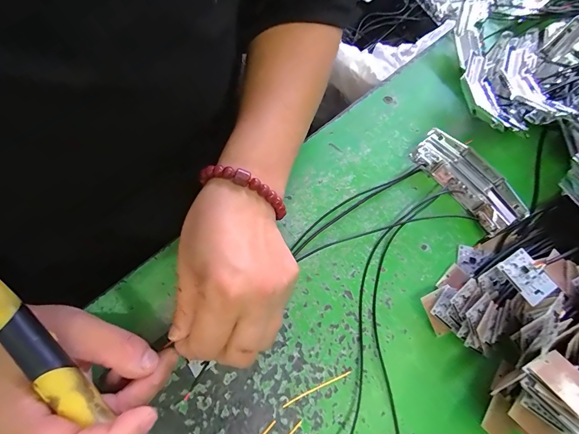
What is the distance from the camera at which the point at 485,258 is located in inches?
10.74

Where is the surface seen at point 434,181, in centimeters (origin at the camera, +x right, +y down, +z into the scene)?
(12.9, -3.1, 29.6)

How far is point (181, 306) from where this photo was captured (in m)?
0.209

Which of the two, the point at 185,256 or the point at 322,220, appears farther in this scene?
the point at 322,220

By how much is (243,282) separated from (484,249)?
208 millimetres

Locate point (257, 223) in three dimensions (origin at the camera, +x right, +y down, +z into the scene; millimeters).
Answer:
(-21, 4, 212)

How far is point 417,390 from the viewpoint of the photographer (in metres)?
0.238

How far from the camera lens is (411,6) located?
0.560 metres

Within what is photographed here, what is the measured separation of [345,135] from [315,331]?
179mm

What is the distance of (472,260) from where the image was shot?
272 mm

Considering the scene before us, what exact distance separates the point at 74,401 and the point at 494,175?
33.2 cm

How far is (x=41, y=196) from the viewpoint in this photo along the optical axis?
0.866 ft

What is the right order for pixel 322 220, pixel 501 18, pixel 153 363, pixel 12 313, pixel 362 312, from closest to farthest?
pixel 12 313, pixel 153 363, pixel 362 312, pixel 322 220, pixel 501 18

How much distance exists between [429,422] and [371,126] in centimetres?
24.8

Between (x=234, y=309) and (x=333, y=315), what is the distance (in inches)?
3.88

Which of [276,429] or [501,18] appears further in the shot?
[501,18]

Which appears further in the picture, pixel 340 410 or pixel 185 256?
pixel 340 410

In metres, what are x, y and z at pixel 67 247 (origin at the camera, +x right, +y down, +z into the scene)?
(-0.186, 0.026, 0.269)

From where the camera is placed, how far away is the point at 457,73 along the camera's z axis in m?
0.343

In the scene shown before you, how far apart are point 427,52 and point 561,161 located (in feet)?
0.554

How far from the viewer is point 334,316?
0.253 meters

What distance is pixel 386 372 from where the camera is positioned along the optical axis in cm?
24.0

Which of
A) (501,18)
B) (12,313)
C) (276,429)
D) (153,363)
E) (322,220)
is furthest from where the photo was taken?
(501,18)
